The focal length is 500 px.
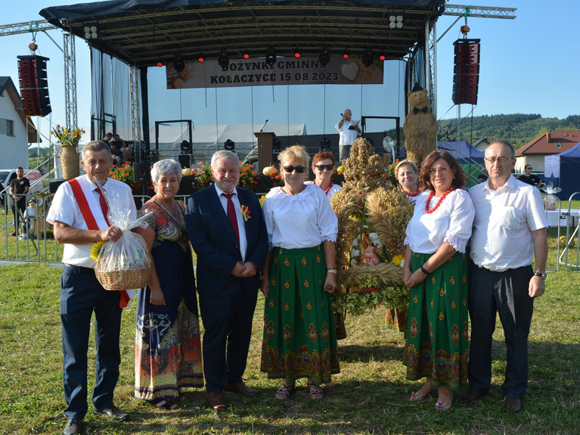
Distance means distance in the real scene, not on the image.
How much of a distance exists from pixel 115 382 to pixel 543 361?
3.59 meters

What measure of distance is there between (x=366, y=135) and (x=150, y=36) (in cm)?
737

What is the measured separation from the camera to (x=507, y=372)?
3.59m

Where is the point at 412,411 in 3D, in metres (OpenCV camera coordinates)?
(0.87, 1.37, 3.53)

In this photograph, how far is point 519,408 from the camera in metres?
3.46

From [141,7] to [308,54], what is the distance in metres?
6.49

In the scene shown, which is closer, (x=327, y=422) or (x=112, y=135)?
(x=327, y=422)

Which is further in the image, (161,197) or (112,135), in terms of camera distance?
(112,135)

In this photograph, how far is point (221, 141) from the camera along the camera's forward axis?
18.2 meters

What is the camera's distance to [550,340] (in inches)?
197

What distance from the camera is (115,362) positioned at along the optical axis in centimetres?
347

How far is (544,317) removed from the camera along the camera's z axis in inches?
228

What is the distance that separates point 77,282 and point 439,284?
2398mm

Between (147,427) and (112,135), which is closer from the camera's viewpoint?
(147,427)

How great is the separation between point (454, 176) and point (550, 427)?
1762mm

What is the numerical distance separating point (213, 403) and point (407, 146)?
8609mm

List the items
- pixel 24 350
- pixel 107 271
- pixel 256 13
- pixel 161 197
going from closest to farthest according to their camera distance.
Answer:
pixel 107 271 → pixel 161 197 → pixel 24 350 → pixel 256 13

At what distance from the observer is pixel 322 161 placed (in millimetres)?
4614

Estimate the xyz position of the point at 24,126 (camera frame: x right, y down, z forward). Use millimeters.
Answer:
(-17909, -6123, 34033)

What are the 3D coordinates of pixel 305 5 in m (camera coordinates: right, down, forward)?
(0.36, -5.07, 12.00)

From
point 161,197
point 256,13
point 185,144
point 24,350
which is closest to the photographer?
point 161,197

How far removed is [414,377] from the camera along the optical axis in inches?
141

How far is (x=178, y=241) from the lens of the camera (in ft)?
11.6
